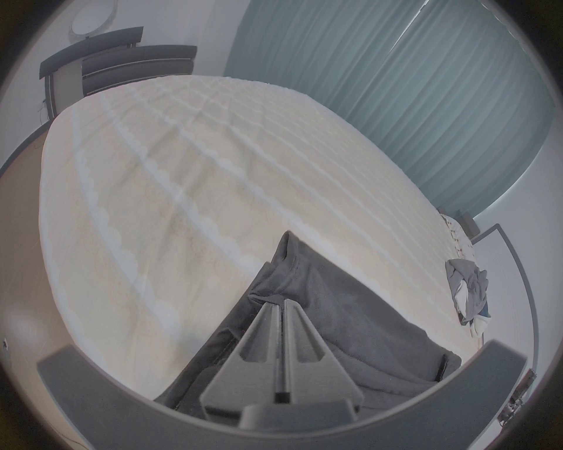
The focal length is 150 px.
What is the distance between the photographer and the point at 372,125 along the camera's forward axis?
1.070 metres

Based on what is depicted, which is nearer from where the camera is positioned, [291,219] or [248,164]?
[291,219]

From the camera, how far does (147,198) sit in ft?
0.392

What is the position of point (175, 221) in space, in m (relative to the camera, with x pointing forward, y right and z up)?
(0.122, -0.096, 0.003)

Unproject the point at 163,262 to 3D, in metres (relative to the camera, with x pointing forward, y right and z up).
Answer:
(0.101, -0.093, -0.030)

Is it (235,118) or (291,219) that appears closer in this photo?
(291,219)

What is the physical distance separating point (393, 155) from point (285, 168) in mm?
1456

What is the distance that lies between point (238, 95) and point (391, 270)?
57.0 centimetres

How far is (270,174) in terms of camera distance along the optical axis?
0.209m

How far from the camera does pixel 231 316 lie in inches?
3.98

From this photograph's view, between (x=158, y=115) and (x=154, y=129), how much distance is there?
54mm

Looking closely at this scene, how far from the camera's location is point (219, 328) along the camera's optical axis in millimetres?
93

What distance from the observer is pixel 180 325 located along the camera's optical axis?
0.277ft

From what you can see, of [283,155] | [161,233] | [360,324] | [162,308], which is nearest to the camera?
[162,308]

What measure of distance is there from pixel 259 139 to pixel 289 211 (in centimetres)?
15.8

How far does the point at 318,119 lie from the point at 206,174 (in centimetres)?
58.5

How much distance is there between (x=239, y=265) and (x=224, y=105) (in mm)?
363

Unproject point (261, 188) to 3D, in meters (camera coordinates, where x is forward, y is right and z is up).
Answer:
(0.187, -0.024, 0.045)

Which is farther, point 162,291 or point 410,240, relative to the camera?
point 410,240

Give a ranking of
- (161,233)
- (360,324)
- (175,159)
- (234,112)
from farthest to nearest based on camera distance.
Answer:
(234,112) → (175,159) → (360,324) → (161,233)

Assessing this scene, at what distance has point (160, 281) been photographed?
0.308 feet

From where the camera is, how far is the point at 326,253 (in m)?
0.174

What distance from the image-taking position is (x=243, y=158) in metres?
0.204
